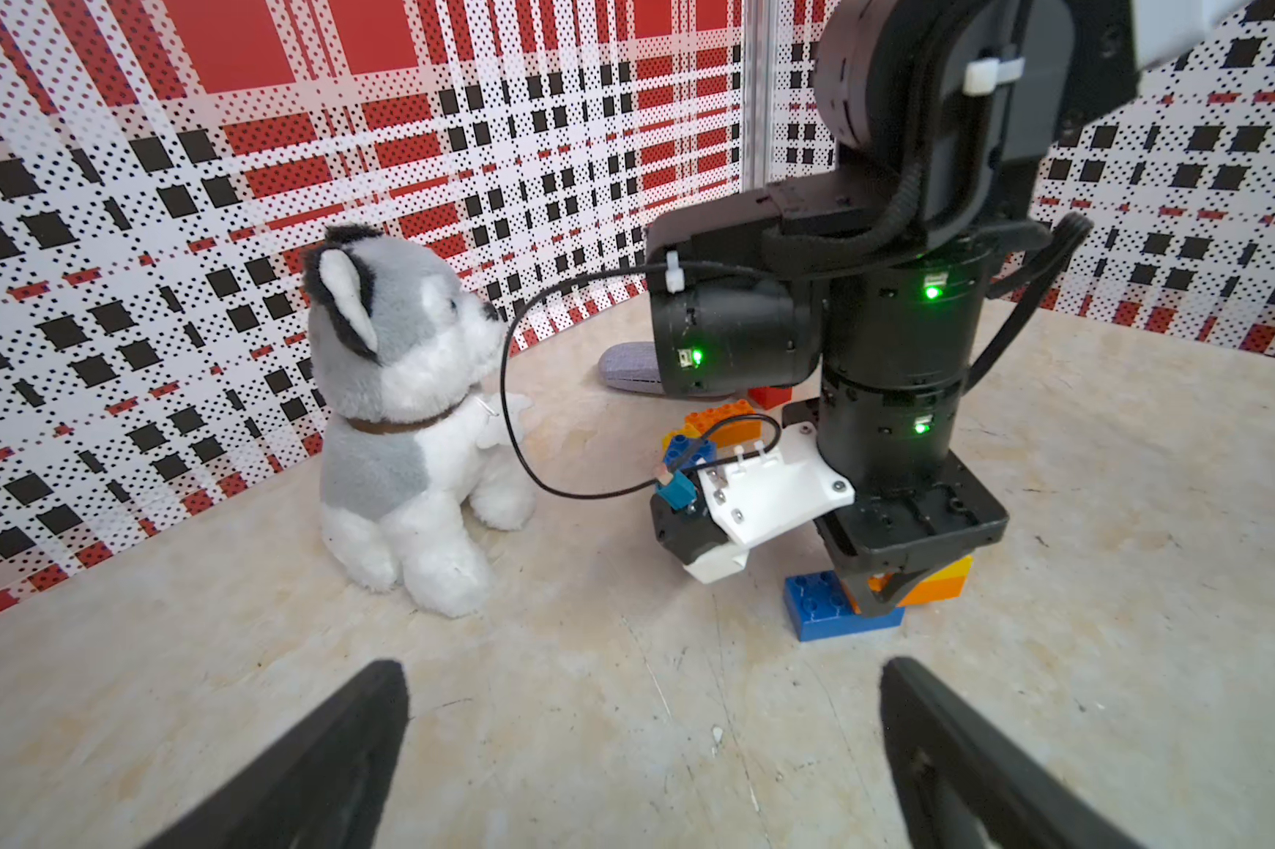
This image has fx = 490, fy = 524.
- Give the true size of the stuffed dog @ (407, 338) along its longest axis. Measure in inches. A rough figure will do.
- About 9 in
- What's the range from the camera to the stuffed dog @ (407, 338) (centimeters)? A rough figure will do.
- About 28 cm
